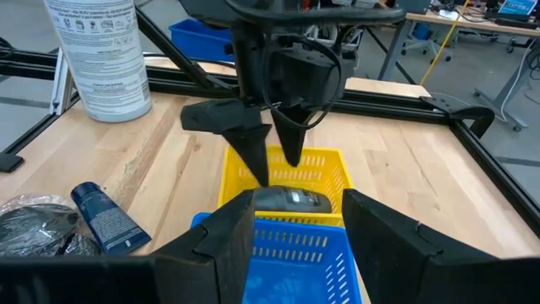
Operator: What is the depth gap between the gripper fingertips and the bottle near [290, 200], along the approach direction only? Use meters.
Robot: 0.18
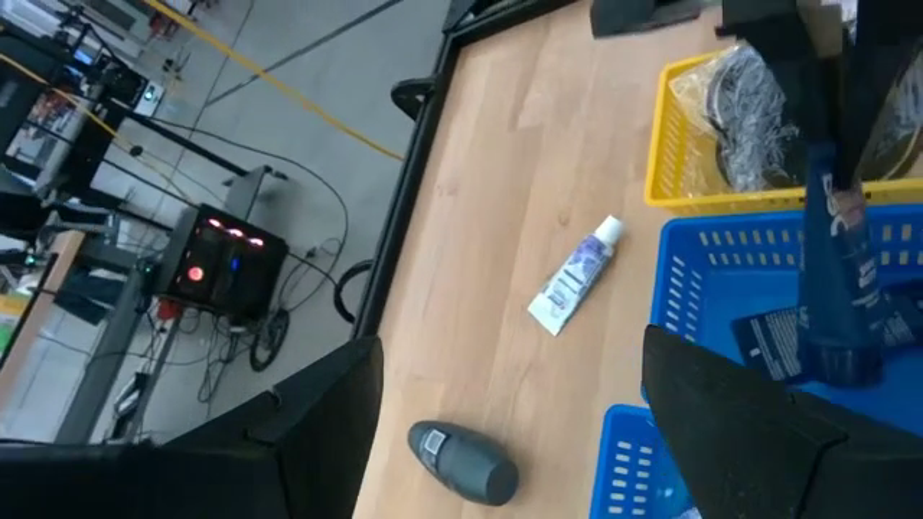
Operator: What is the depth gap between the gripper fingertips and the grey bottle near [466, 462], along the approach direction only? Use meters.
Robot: 0.16
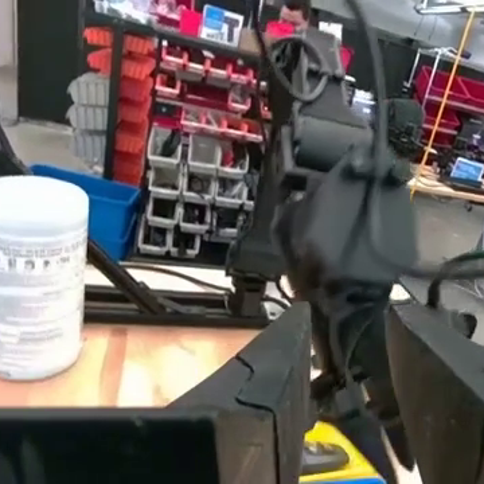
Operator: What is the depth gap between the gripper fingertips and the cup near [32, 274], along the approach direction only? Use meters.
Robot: 0.31
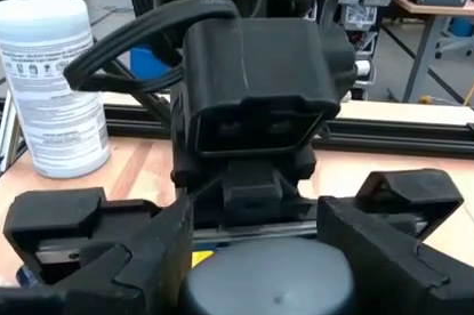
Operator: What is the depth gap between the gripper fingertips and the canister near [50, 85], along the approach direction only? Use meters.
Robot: 0.32
